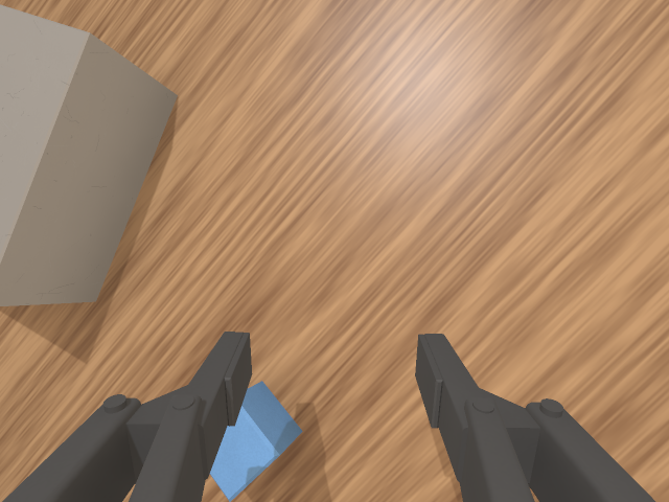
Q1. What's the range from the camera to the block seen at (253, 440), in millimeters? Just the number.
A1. 160

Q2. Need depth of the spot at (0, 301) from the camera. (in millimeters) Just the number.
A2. 171

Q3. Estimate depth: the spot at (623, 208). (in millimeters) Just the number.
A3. 159

